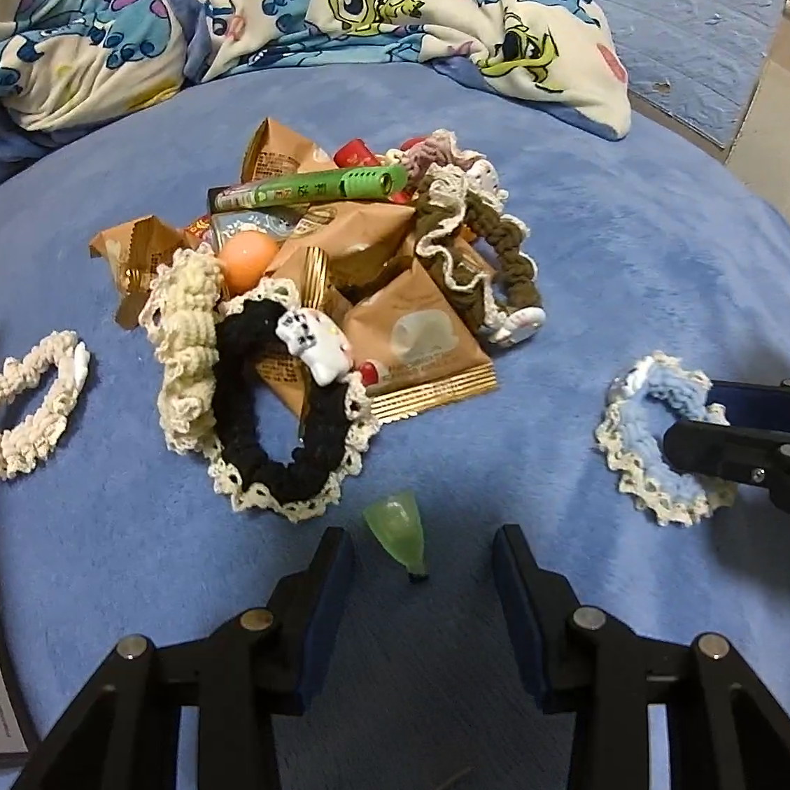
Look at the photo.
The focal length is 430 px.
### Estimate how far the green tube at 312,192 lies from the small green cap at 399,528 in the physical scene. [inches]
Straight line: 4.8 inches.

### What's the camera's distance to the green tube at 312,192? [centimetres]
Looks like 13.9 centimetres.

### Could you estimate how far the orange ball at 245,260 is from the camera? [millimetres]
Maybe 131 millimetres.

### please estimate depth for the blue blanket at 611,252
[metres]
About 0.195 metres from the camera.

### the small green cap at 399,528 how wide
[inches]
It's about 0.5 inches across.

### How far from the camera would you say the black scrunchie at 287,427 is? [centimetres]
Close to 14.1 centimetres.

